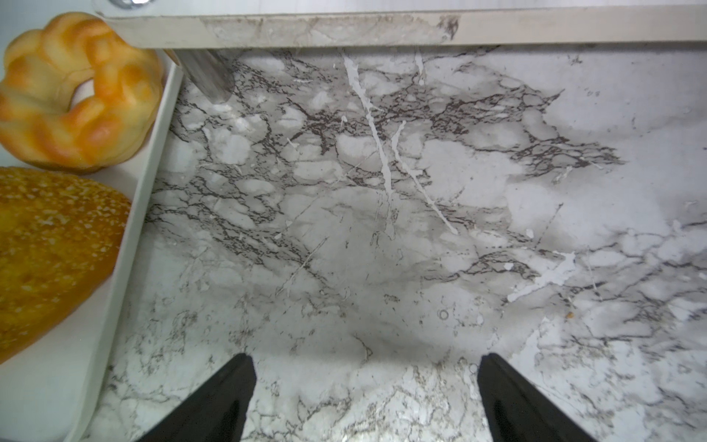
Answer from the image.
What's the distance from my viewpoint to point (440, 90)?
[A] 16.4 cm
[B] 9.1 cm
[A]

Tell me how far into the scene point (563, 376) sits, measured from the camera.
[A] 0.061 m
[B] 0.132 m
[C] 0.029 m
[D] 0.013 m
[B]

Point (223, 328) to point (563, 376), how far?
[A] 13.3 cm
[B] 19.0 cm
[B]

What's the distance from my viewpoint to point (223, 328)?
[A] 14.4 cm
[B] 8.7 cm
[A]

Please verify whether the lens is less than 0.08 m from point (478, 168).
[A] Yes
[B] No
[B]

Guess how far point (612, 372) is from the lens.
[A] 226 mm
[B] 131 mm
[B]

